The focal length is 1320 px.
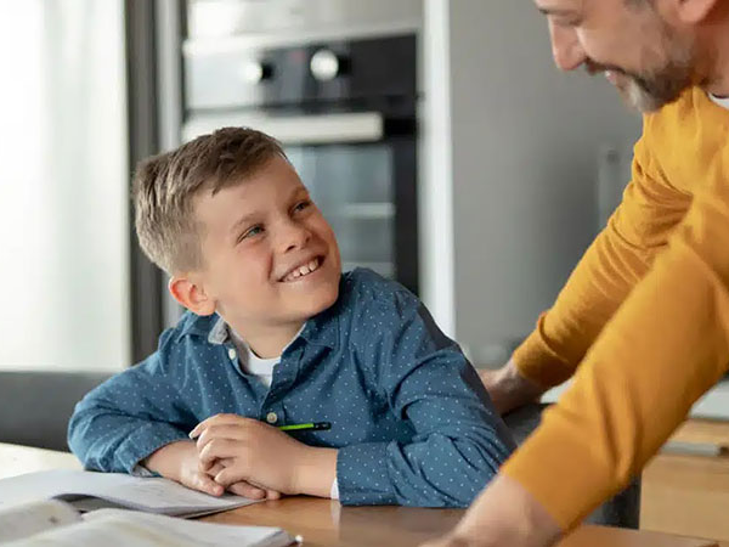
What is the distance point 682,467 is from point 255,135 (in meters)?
1.09

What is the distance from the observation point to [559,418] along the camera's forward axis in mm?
779

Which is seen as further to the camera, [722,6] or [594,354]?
[722,6]

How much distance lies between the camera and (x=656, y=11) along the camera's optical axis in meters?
1.00

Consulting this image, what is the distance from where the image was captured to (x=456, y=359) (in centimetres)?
133

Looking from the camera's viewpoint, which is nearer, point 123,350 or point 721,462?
point 721,462

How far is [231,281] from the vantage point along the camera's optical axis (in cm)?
141

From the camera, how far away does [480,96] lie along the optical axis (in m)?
2.63

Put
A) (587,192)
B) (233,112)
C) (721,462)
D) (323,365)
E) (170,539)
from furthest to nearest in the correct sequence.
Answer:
(233,112), (587,192), (721,462), (323,365), (170,539)

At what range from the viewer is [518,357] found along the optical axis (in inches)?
63.7

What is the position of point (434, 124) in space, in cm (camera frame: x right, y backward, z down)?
(14, -272, -31)

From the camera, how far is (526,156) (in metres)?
2.60

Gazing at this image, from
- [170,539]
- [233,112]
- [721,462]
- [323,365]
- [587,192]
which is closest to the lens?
[170,539]

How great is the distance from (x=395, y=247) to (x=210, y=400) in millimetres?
1420

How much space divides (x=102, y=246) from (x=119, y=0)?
61cm

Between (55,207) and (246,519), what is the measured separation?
92.8 inches

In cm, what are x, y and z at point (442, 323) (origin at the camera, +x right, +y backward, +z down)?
(16, -270, 10)

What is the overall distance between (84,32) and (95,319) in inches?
28.4

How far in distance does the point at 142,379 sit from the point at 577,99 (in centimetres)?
133

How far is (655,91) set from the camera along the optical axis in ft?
3.48

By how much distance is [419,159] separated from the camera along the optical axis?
110 inches

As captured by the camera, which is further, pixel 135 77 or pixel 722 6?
pixel 135 77

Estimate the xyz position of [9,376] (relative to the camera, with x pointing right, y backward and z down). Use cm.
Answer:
(-53, -197, 15)
